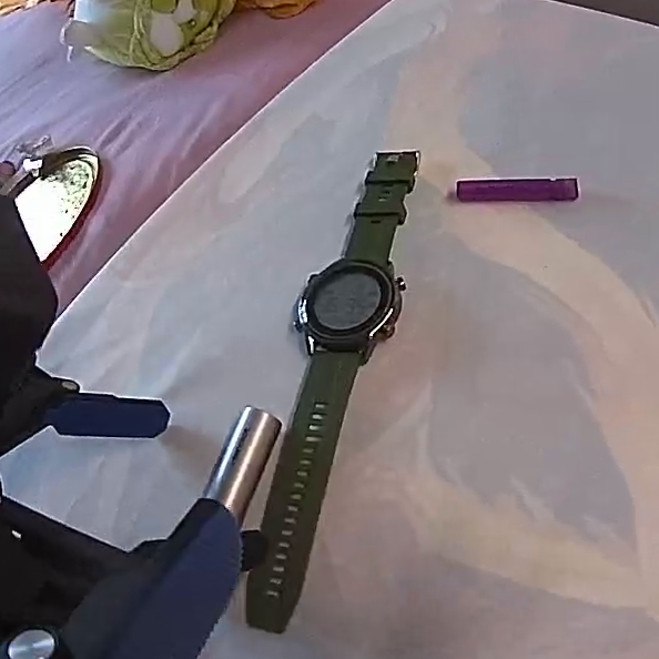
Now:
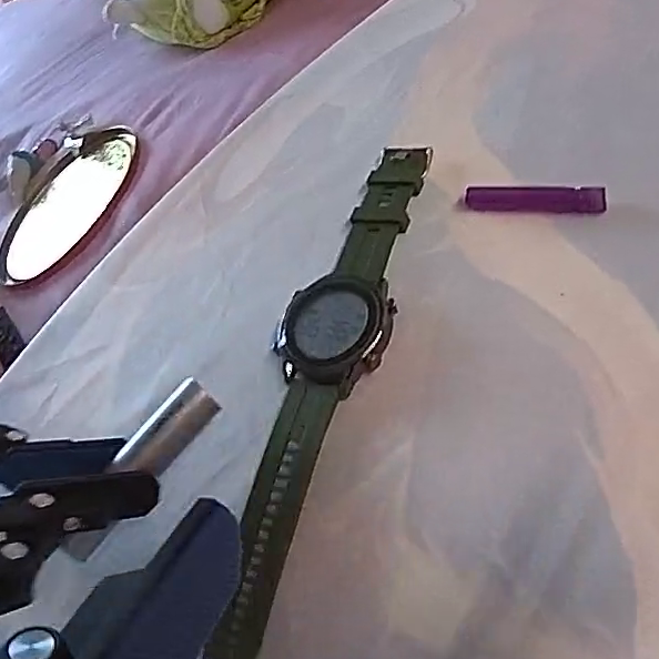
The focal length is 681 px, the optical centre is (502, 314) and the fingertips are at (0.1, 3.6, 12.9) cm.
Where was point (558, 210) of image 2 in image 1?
[538, 199]
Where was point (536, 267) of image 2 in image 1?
[522, 247]
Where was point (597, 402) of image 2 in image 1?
[586, 353]
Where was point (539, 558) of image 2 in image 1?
[549, 482]
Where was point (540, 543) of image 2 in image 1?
[549, 469]
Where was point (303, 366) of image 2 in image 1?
[325, 338]
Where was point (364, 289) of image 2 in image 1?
[374, 270]
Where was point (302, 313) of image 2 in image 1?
[319, 293]
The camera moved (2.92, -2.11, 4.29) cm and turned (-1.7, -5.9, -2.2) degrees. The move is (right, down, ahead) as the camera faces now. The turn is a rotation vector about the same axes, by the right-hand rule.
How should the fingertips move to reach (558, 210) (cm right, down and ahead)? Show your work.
Match in image 1: (538, 199)
Lens distortion: small
Without the rotation = (538, 199) rotated by (1.7, 5.9, 2.2) degrees = (614, 180)
Disparity in x = 614 - 558 = 56 px
Pixels from centre = 614 - 502 = 112 px
Depth = (focal length * move right - pixels from centre * move ahead) / disparity = (681 * 2.92 - 112 * 4.29) / 56 = (1988.52 - 480.48) / 56 = 1508.04 / 56 = 26.9 cm
Right of the camera = (x - centre x) * depth / focal length = (558 - 502) * 26.9 / 681 = 2.2 cm
Down from the camera = (y - centre y) * depth / focal length = (210 - 314) * 26.9 / 681 = -4.1 cm
From the fingertips = (right, down, depth) - fingertips = (2.2, -4.1, 26.9) - (0.1, 3.6, 12.9) = (2.1, -7.7, 14.0) cm
Between the fingers? no
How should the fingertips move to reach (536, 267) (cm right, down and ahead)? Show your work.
Match in image 1: (522, 247)
Lens distortion: small
Without the rotation = (522, 247) rotated by (1.7, 5.9, 2.2) degrees = (596, 228)
Disparity in x = 596 - 536 = 60 px
Pixels from centre = 596 - 502 = 94 px
Depth = (focal length * move right - pixels from centre * move ahead) / disparity = (681 * 2.92 - 94 * 4.29) / 60 = (1988.52 - 403.26) / 60 = 1585.26 / 60 = 26.4 cm
Right of the camera = (x - centre x) * depth / focal length = (536 - 502) * 26.4 / 681 = 1.3 cm
Down from the camera = (y - centre y) * depth / focal length = (267 - 314) * 26.4 / 681 = -1.8 cm
From the fingertips = (right, down, depth) - fingertips = (1.3, -1.8, 26.4) - (0.1, 3.6, 12.9) = (1.2, -5.4, 13.5) cm
Between the fingers? no
